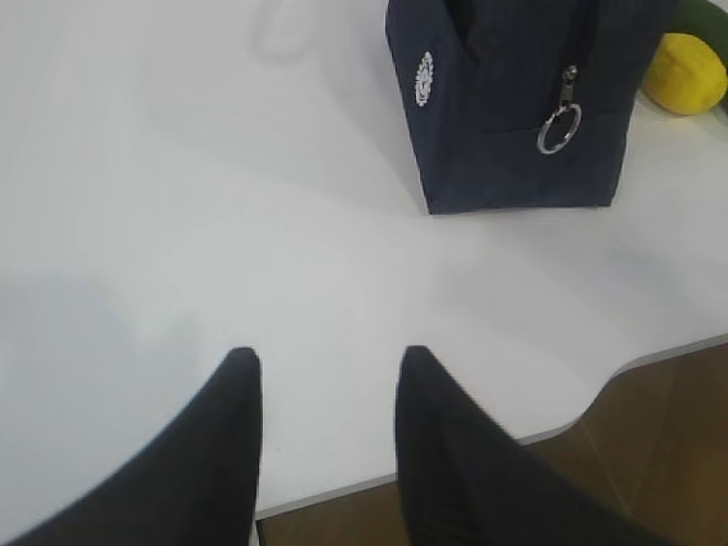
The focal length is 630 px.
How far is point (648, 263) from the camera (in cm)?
39.6
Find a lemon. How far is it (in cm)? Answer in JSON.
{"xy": [686, 79], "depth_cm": 44.5}
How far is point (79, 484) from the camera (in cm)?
33.4
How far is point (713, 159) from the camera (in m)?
0.443
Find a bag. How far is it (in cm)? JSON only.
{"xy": [523, 39], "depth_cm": 30.8}
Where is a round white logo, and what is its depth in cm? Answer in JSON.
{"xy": [425, 66], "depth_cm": 40.8}
